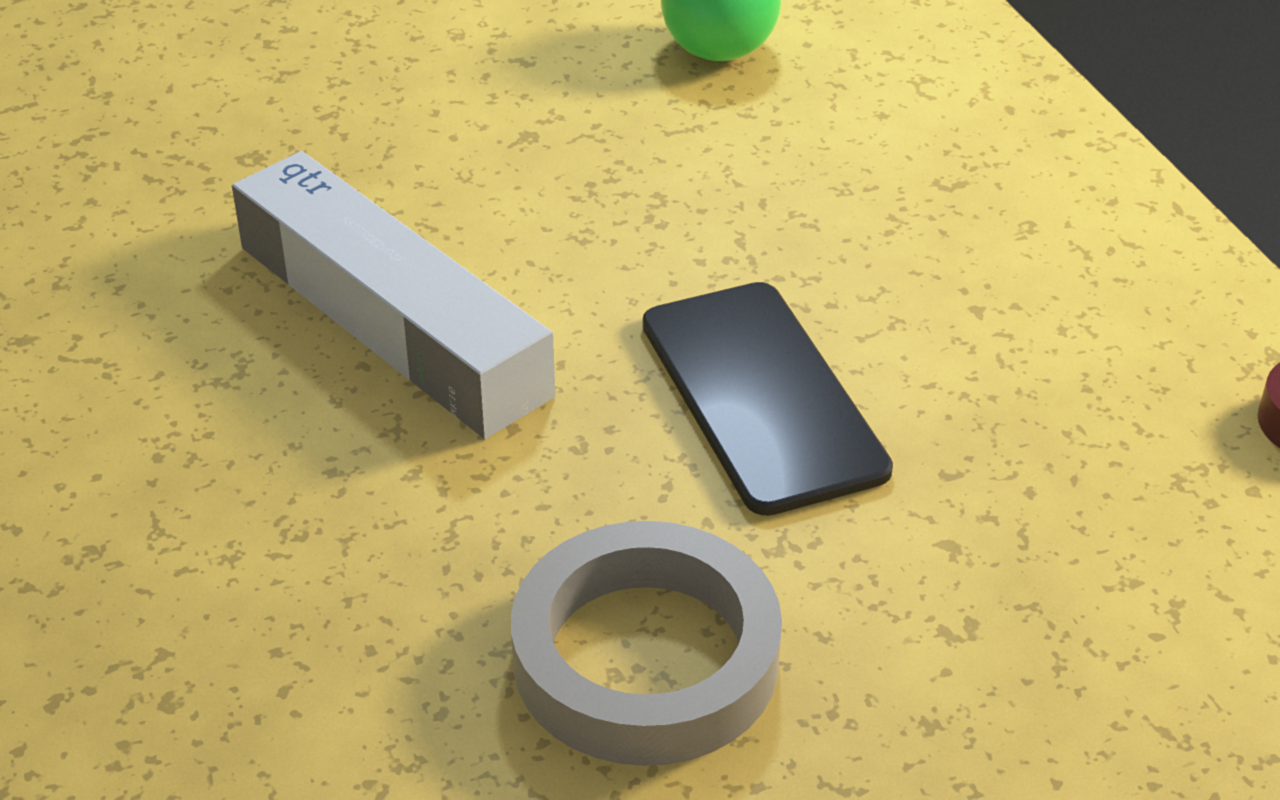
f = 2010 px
Compute the depth difference, point <408, 116> minus the phone at <766, 399>.

About 179 millimeters

Work out which of point <467, 82> and the box at <397, 293> is closer to the camera.

The box at <397, 293>

From the viewpoint of this shot, is point <1277, 258> under 3400 millimeters away?

Yes

Work out how far point <526, 197> is from the box at <397, 293>.

About 142 millimeters

distance from camera to point <420, 181>?

About 1034 millimeters

Point <62, 745> — depth?

About 766 millimeters

